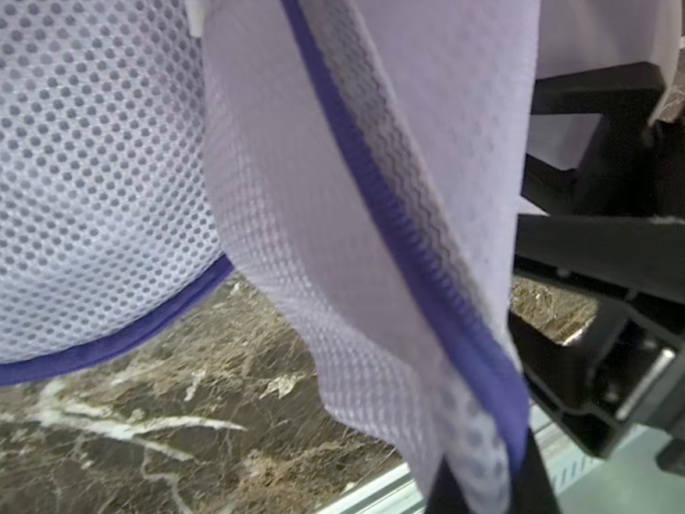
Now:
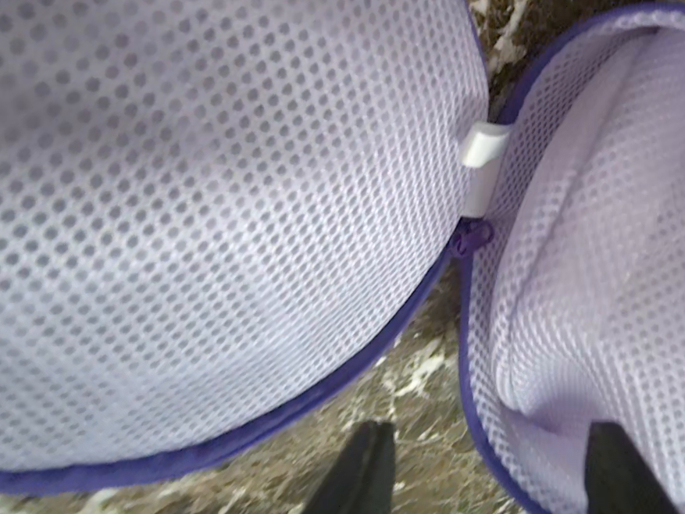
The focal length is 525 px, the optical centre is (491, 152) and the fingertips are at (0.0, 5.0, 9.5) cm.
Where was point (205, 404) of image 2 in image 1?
[83, 301]
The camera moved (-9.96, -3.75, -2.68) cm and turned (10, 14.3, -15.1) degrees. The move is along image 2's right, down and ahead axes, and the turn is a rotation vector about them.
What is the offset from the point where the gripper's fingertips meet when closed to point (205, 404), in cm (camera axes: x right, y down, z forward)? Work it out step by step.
Match in image 1: (83, 301)
Lens distortion: small
With the camera's turn undone = (83, 301) rotated by (-10, -14.3, 15.1) degrees = (-275, 290)
Shift in x = -275 - 205 = -480 px
Pixels from centre = -275 - 491 = -766 px
Depth = (focal length · move right - pixels from centre · move ahead) / shift = (525 · (-9.96) - (-766) · (-2.68)) / (-480) = (-5229 - 2052.88) / (-480) = -7281.88 / (-480) = 15.2 cm
Right of the camera ≈ -8.3 cm
Down from the camera ≈ 6.8 cm
From the fingertips = (right, down, depth) - fingertips = (-8.3, 6.8, 15.2) - (0.0, 5.0, 9.5) = (-8.3, 1.8, 5.7) cm
Is that point where the fingertips would close? no
